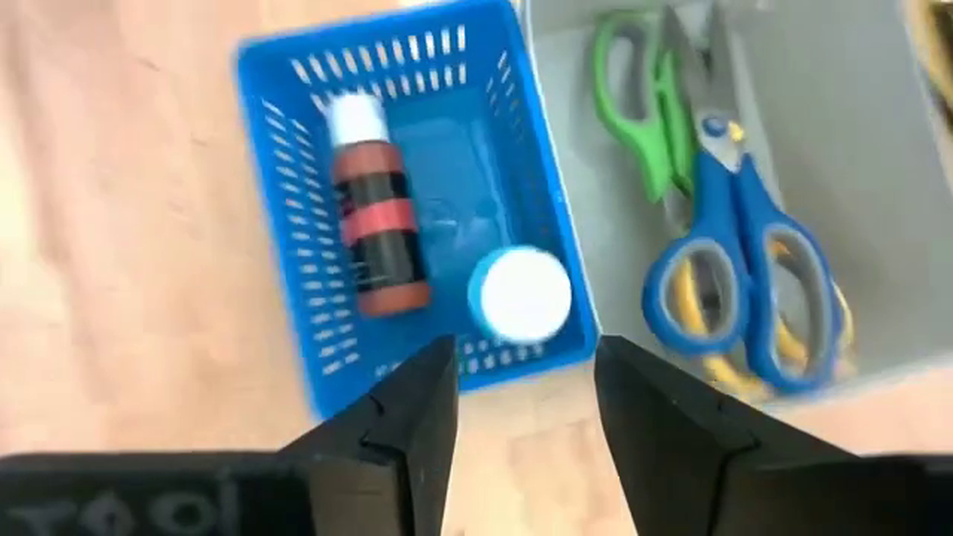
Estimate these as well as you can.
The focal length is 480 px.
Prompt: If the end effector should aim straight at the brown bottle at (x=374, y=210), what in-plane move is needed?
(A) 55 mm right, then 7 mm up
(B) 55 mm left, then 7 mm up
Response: B

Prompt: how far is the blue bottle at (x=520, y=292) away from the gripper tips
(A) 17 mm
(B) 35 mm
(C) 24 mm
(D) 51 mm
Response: B

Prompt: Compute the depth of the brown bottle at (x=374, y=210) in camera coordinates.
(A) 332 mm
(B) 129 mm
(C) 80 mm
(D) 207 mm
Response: D

